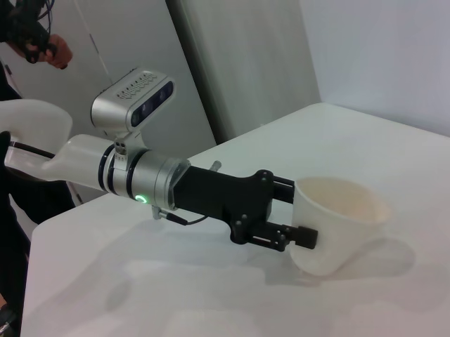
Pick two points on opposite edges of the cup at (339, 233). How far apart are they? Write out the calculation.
True size ~ 9.0 cm
Endpoints: (337, 269), (344, 179)
Apparent size = sqrt((344 - 337)**2 + (269 - 179)**2) = 90 px
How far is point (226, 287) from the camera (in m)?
0.46
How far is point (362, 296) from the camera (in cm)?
39.7
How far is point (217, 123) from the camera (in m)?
2.32
